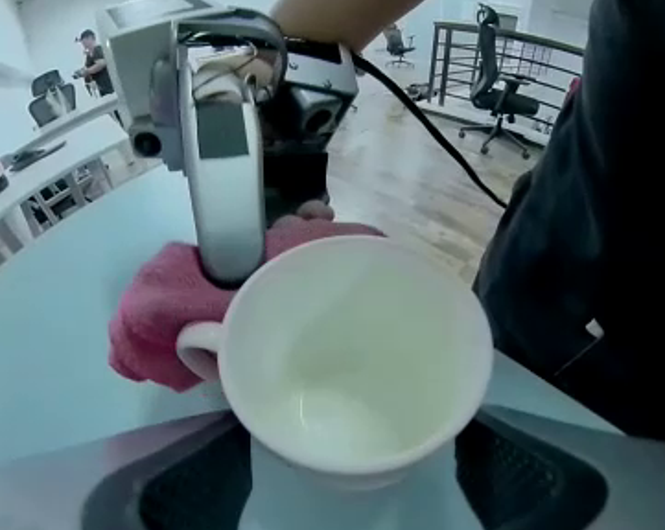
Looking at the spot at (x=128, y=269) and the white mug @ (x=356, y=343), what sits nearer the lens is the white mug @ (x=356, y=343).
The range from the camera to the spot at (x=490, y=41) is 180.6cm.
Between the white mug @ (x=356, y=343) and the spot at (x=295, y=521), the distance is 10.6cm.
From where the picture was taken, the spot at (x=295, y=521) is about 10.7cm away.
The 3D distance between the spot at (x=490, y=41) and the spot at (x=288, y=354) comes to 294.6cm.
